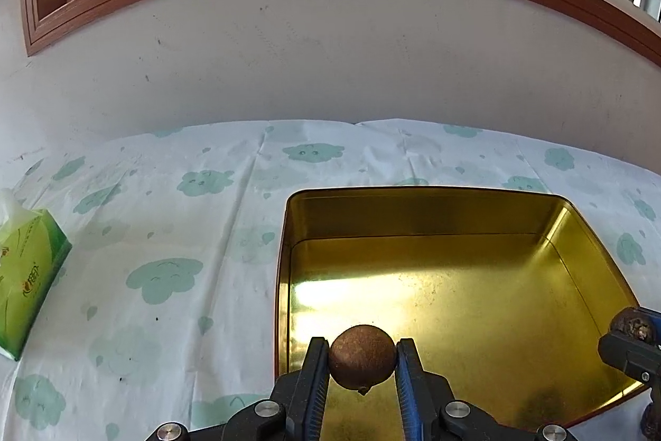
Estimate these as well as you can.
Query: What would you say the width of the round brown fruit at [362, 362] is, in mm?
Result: 25 millimeters
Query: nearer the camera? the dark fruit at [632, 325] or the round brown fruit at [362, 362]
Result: The round brown fruit
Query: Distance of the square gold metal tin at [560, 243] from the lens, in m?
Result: 0.253 meters
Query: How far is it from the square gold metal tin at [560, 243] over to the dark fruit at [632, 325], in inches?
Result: 5.5 inches
